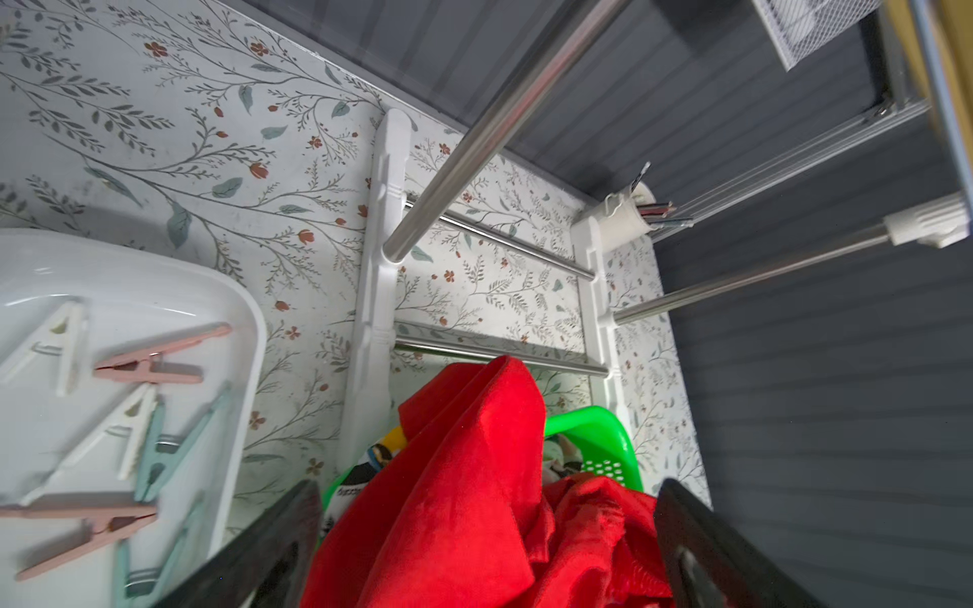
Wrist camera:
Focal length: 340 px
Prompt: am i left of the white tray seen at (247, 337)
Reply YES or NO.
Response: NO.

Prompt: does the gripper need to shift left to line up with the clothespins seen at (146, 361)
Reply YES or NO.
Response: YES.

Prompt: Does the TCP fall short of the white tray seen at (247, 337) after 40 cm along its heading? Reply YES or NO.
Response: NO.

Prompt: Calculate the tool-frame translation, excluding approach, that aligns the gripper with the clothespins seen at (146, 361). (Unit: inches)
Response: Left: 9.5 in, then down: 2.2 in.

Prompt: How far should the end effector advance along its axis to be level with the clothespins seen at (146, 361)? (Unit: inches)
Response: 5.4 in.

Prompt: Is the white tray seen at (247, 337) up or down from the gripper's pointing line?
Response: Down.

